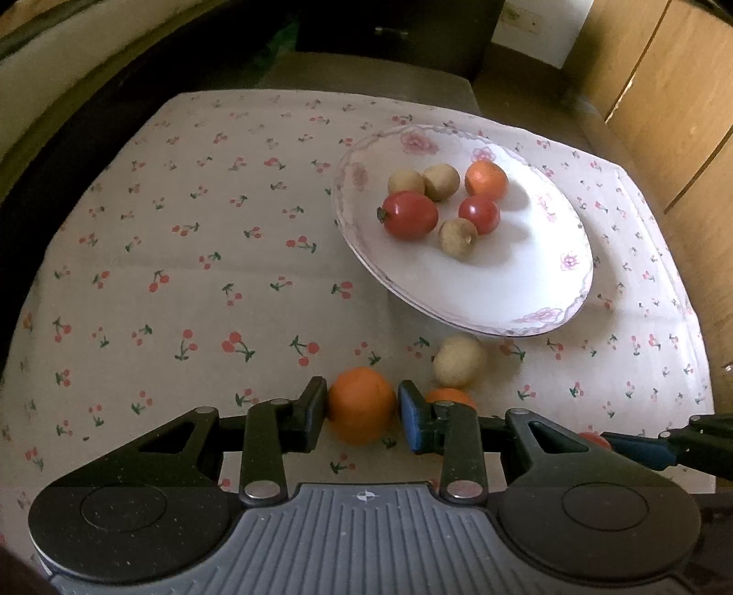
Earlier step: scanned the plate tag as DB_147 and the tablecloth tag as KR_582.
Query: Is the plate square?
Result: No, it's round.
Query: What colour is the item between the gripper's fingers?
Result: It is orange.
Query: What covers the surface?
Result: A white cloth with small red cherry prints
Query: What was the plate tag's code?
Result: DB_147
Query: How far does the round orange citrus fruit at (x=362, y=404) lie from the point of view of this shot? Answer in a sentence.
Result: Seen from the camera, the round orange citrus fruit at (x=362, y=404) lies at a depth of 0.137m.
